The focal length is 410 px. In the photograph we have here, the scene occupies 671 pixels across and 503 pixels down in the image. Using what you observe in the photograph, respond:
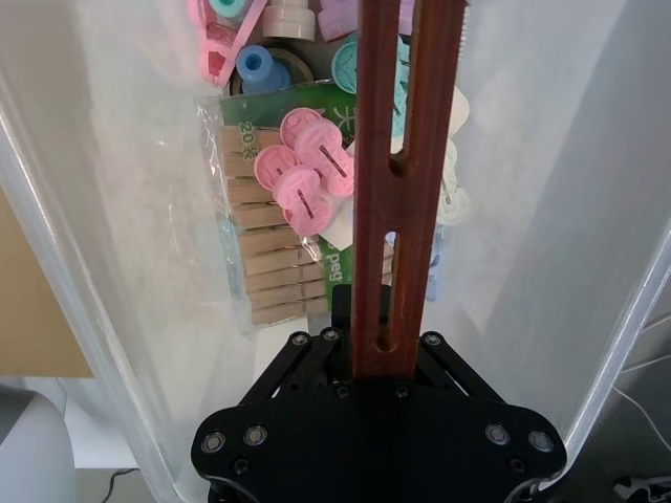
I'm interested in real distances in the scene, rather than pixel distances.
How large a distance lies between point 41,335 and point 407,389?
0.379 meters

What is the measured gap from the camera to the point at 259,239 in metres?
0.263

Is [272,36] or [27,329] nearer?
[272,36]

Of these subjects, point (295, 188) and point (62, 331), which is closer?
point (295, 188)

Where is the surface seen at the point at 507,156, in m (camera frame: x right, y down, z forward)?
(0.111, -0.061, 0.260)

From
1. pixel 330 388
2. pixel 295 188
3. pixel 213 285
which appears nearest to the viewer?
pixel 330 388

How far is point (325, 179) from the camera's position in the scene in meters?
0.242

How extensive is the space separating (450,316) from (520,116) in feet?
0.501

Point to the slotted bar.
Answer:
(404, 189)

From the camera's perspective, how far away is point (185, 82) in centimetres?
23.2

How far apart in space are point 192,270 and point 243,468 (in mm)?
206

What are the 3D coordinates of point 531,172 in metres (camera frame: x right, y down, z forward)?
(0.128, -0.052, 0.265)

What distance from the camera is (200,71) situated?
232 millimetres

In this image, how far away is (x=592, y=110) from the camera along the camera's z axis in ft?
0.798

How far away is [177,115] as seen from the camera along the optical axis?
0.239 metres

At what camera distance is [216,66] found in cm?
23.3

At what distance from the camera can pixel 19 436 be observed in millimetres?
428

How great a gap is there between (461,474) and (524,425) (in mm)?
25
